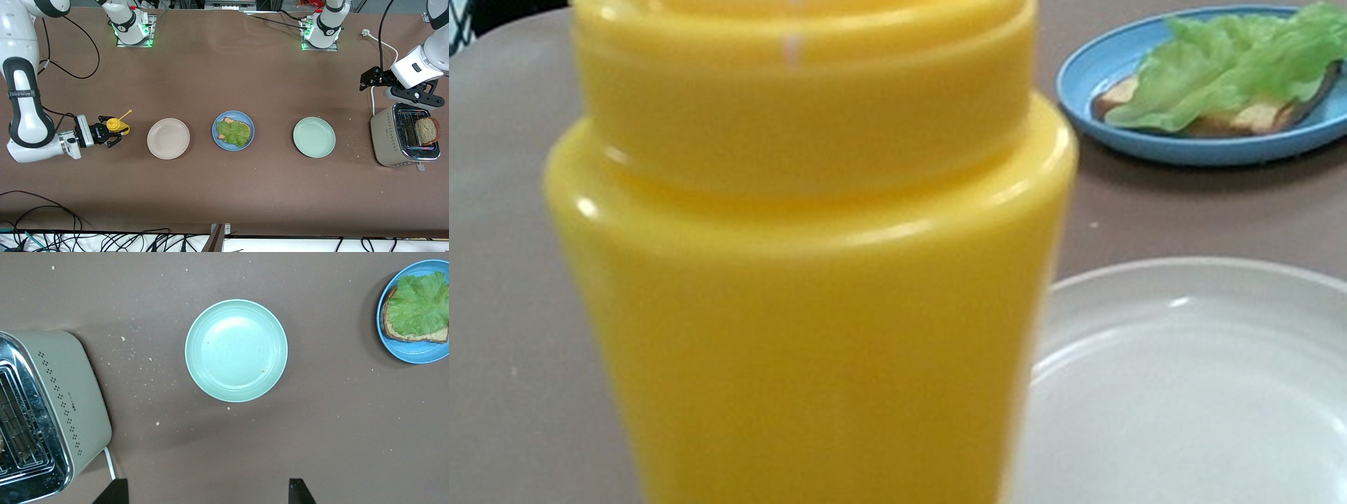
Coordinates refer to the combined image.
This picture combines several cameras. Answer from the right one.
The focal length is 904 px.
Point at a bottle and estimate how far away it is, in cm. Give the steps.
Pixel: (810, 410)
Endpoints: (562, 235), (1040, 304)
Size in pixels = √((1040 − 562)² + (304 − 235)²) = 483 px
True size ≈ 4.5 cm
Distance from the camera = focal length × true size ÷ size in pixels = 904 × 4.5 ÷ 483 = 8.4 cm
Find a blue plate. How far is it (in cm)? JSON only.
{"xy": [1218, 154], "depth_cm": 47.5}
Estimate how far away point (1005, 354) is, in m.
0.09
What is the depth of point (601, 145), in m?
0.08
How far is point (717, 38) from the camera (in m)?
0.07
